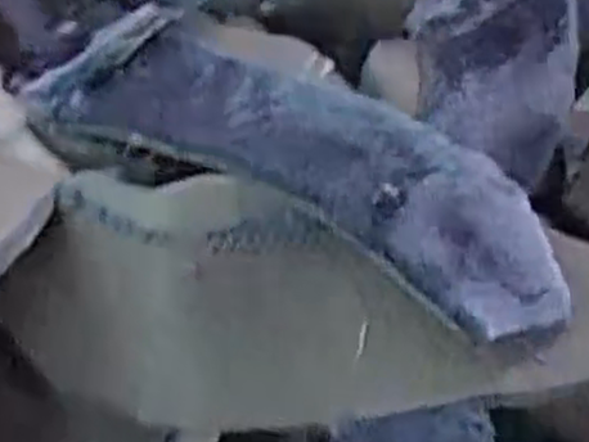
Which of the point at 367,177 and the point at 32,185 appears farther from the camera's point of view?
the point at 32,185

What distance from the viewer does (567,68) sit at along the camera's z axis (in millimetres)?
488

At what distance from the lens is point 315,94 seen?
44.7 centimetres

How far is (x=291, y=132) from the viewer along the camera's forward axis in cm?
42.1

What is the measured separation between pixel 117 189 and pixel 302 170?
8.2 cm

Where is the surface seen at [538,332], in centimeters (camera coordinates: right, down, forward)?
(10.2, 4.6, 40.0)

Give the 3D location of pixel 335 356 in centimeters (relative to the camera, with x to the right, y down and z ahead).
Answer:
(1.7, 5.5, 39.4)

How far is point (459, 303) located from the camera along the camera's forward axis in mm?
389

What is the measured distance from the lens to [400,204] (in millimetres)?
398

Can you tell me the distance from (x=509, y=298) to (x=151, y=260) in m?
0.15

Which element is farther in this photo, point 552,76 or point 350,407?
point 552,76

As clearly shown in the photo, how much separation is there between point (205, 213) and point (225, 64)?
0.10 meters

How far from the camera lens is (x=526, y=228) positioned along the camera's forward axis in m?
0.42

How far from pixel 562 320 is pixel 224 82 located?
188 mm

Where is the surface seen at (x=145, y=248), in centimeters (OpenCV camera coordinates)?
(-6.1, 1.1, 40.3)

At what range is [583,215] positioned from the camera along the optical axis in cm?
52.4

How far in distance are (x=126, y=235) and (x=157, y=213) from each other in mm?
17

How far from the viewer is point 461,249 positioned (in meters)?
0.40

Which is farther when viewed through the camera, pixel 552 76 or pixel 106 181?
pixel 552 76

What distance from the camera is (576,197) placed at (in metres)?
0.52

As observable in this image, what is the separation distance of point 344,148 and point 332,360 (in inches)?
3.56
